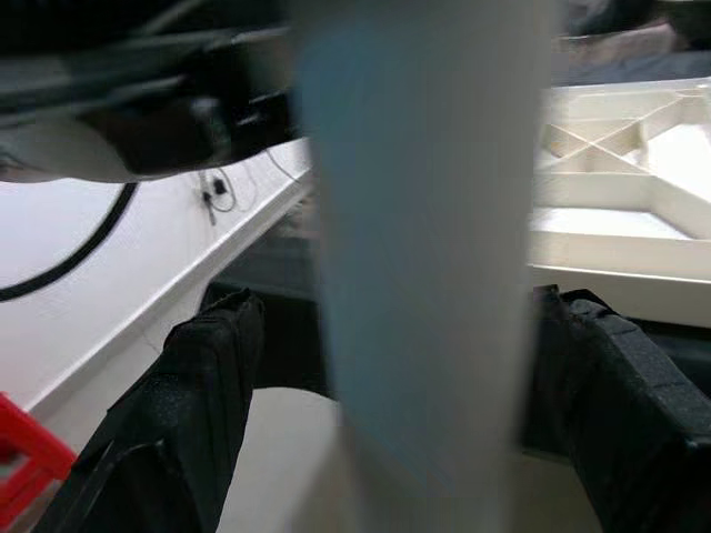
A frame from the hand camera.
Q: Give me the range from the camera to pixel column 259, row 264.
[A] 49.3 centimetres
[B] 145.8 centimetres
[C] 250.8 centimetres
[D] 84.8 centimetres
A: A
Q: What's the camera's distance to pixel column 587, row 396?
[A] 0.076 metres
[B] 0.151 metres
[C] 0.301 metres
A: A
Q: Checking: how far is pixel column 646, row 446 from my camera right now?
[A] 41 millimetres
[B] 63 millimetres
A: B
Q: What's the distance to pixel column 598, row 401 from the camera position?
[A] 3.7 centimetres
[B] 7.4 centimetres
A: B
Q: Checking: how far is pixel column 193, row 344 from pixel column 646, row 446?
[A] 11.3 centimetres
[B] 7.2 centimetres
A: B
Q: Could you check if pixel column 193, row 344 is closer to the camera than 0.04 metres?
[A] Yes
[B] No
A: B
